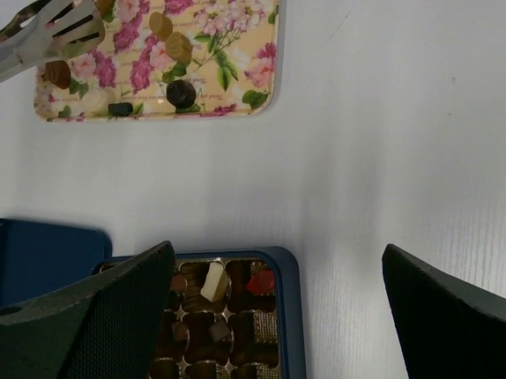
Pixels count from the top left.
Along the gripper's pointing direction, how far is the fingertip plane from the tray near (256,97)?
21.2 cm forward.
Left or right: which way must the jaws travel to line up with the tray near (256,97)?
left
